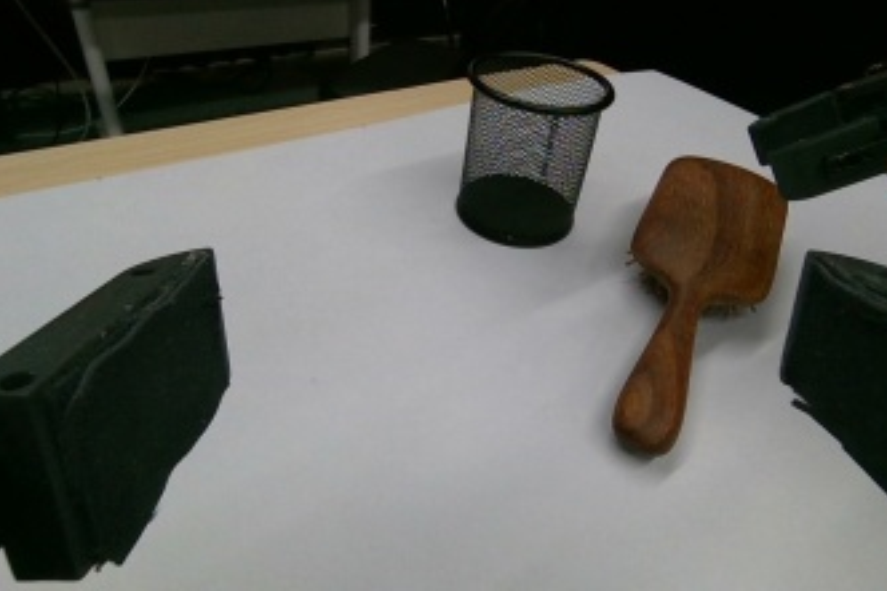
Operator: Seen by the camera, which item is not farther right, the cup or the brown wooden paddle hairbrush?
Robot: the cup
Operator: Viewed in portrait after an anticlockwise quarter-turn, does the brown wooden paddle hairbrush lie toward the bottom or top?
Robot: top
